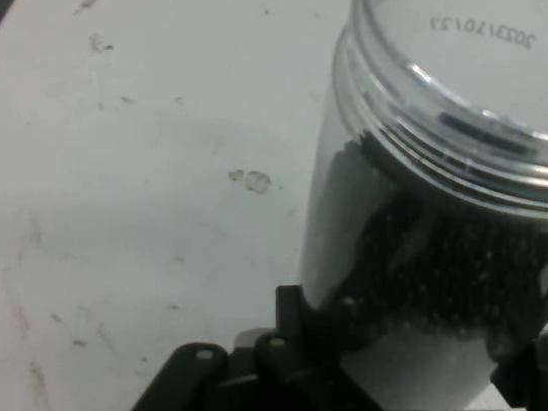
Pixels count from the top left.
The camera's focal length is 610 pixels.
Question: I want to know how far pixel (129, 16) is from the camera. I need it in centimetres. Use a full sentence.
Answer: The distance from the camera to pixel (129, 16) comes out to 34.9cm.

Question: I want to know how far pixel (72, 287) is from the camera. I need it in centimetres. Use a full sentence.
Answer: The distance from the camera to pixel (72, 287) comes out to 25.4cm.

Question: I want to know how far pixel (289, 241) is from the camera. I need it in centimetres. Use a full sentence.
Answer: The distance from the camera to pixel (289, 241) comes out to 27.3cm.

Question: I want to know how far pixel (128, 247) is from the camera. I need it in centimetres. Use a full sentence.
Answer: The distance from the camera to pixel (128, 247) comes out to 26.6cm.

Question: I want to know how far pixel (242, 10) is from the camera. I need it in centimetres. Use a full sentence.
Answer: The distance from the camera to pixel (242, 10) comes out to 36.0cm.

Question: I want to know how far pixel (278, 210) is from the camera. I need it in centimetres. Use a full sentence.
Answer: The distance from the camera to pixel (278, 210) comes out to 28.2cm.

